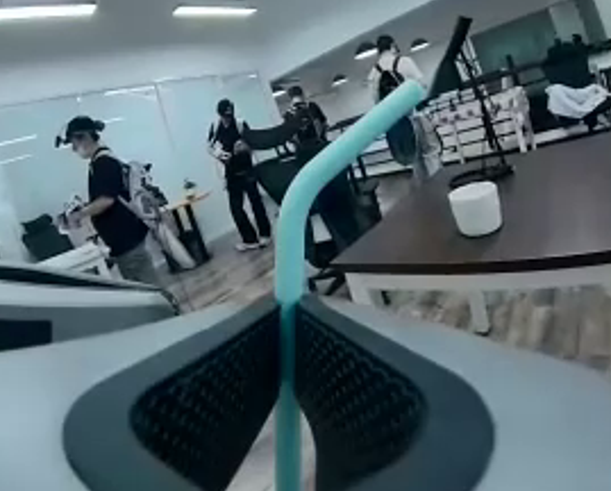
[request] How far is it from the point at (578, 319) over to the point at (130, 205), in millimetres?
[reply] 2304 mm
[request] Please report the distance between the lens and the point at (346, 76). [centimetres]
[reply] 515.7 cm
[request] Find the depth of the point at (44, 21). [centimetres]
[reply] 295.6 cm
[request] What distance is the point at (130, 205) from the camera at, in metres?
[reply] 1.917 m
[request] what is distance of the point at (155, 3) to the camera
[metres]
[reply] 3.766 m
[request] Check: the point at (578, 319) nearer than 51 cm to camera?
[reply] No
